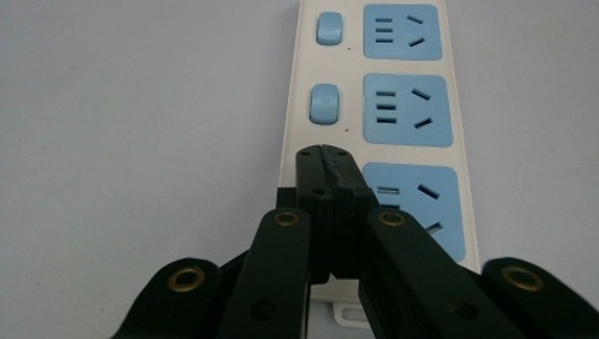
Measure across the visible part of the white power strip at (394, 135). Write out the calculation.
True size: about 6.9 cm
Endpoints: (286, 135), (462, 135)
Size in the image = 462 - 286 = 176 px
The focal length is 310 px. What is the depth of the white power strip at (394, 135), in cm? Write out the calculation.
Depth = focal length * true size / size in the image = 310 * 6.9 / 176 = 12.2 cm
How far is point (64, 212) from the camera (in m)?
0.146
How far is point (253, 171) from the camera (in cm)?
14.8
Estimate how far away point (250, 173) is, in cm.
14.8
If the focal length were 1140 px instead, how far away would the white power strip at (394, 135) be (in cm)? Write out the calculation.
Depth = focal length * true size / size in the image = 1140 * 6.9 / 176 = 44.7 cm
